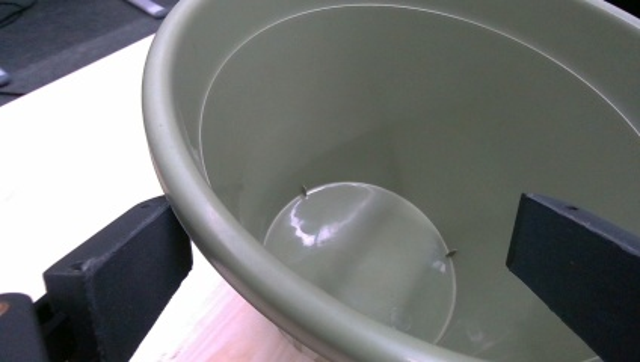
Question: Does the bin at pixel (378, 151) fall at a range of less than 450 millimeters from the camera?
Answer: Yes.

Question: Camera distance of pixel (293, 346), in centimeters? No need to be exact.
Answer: ~24 centimeters.

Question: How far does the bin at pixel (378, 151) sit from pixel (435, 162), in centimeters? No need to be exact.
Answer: ~4 centimeters.

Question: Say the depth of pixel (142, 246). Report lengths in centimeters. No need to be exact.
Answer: ~7 centimeters.

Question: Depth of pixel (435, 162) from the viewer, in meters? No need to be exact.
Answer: ~0.20 meters.

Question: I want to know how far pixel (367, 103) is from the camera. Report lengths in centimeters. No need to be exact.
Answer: ~19 centimeters.

